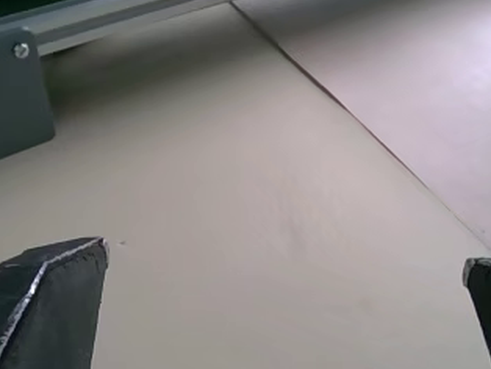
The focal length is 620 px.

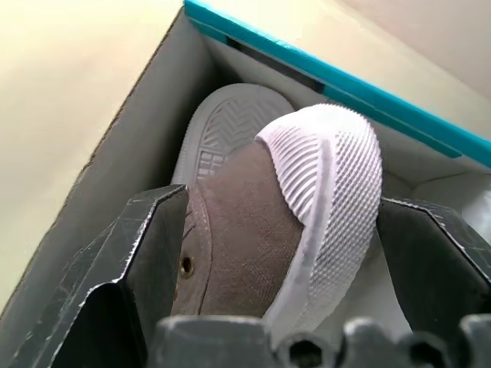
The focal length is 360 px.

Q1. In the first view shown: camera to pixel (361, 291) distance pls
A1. I'd estimate 271 mm.

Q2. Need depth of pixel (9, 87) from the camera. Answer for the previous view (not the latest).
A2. 306 mm.

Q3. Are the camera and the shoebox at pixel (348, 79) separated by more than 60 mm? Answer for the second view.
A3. yes

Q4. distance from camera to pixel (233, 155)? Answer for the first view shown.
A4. Somewhere near 341 mm.

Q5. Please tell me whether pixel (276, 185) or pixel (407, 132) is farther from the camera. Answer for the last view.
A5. Pixel (407, 132) is more distant.

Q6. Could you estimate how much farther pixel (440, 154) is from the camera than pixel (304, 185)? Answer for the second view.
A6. Something like 40 mm.

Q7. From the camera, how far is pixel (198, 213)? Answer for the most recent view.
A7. About 123 mm.

